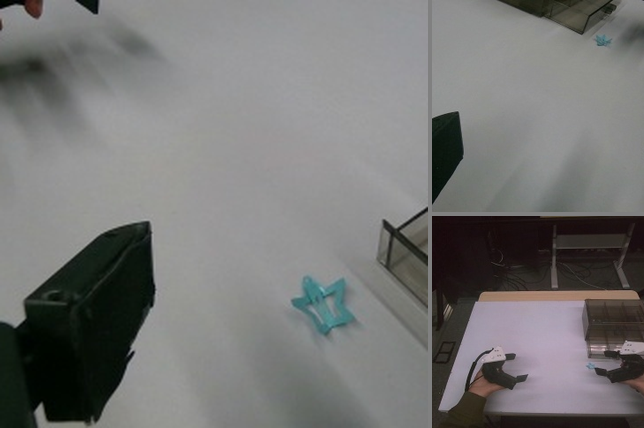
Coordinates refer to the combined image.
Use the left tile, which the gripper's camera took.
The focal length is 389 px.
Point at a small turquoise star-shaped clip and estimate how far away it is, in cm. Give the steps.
Position in the image: (320, 303)
Endpoints: (316, 281), (328, 331)
Span in the image = √((328 − 316)² + (331 − 281)²) = 51 px
Physical span ≈ 2.3 cm
Distance = focal length × physical span / span in the image = 389 × 2.3 / 51 = 17.5 cm
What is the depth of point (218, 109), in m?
0.270
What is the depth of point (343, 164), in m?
0.219
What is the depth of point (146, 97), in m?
0.294
